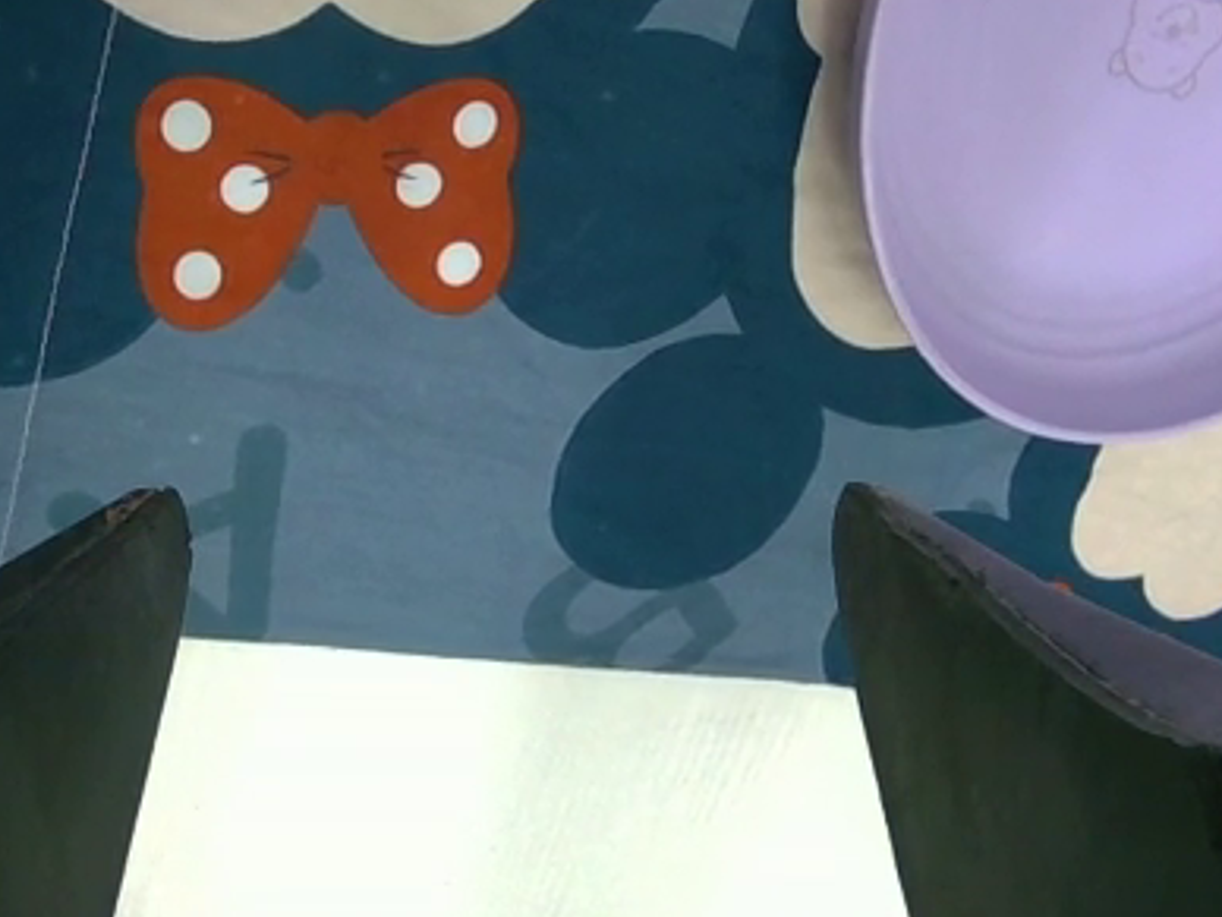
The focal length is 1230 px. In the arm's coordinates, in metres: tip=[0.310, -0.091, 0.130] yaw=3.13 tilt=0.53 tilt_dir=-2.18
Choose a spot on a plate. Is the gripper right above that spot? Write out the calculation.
Plate: at (1179, 58)
Going straight down, the gripper lands at: (333, 228)
Offset right in the image ≈ 0.199 m
Offset up in the image ≈ 0.021 m
Image right, in the arm's axes = (cos(yaw), sin(yaw)) = (cos(3.13), sin(3.13)) = (-1.000, 0.012)
Image up, in the arm's axes = (-sin(yaw), cos(yaw)) = (-0.012, -1.000)
Move = offset right × image right + offset up × image up = 0.199 × (-1.000, 0.012) + 0.021 × (-0.012, -1.000) = (-0.199, -0.019) m
New position = tip + move = (0.310, -0.091) + (-0.199, -0.019) = (0.111, -0.110) m
Distance to move = √((-0.199)² + (-0.019)²) = 0.200 m
Lined up (within 0.02 m)? 0.200 ≥ 0.02, so no
